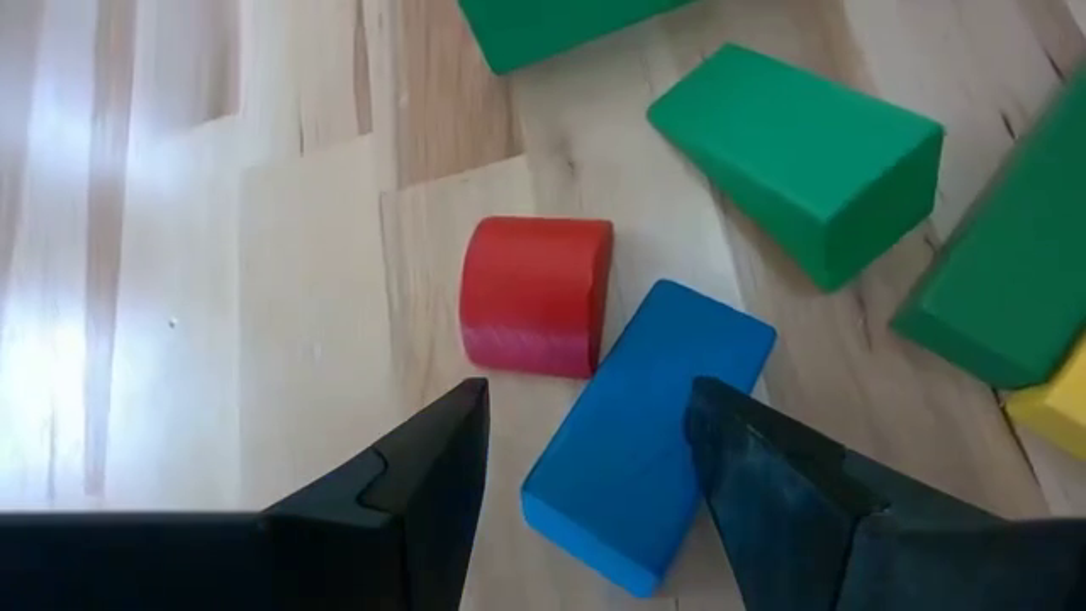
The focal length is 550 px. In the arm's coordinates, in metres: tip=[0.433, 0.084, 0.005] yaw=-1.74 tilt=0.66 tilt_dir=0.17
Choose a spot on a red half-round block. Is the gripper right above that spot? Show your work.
Red half-round block: at (535, 294)
Going straight down, the gripper lands at: (600, 408)
Error right in the image ≈ -0.012 m
Error up in the image ≈ 0.023 m
Image right, in the arm's axes = (cos(yaw), sin(yaw)) = (cos(-1.74), sin(-1.74)) = (-0.168, -0.986)
Image up, in the arm's axes = (-sin(yaw), cos(yaw)) = (0.986, -0.168)
Move = error right · image right + error up · image up = -0.012 · (-0.168, -0.986) + 0.023 · (0.986, -0.168) = (0.025, 0.008) m
New position = tip + move = (0.433, 0.084) + (0.025, 0.008) = (0.458, 0.092) m
Length of the move = √(0.025² + 0.008²) = 0.026 m
Lined up (within 0.02 m)? 0.026 ≥ 0.02, so no
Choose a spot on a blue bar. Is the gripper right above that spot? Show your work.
Blue bar: at (645, 431)
Going straight down, the gripper lands at: (600, 408)
Error right in the image ≈ 0.009 m
Error up in the image ≈ -0.005 m
Image right, in the arm's axes = (cos(yaw), sin(yaw)) = (cos(-1.74), sin(-1.74)) = (-0.168, -0.986)
Image up, in the arm's axes = (-sin(yaw), cos(yaw)) = (0.986, -0.168)
Move = error right · image right + error up · image up = 0.009 · (-0.168, -0.986) + (-0.005) · (0.986, -0.168) = (-0.006, -0.008) m
New position = tip + move = (0.433, 0.084) + (-0.006, -0.008) = (0.427, 0.076) m
Length of the move = √((-0.006)² + (-0.008)²) = 0.010 m
Lined up (within 0.02 m)? 0.010 < 0.02, so yes
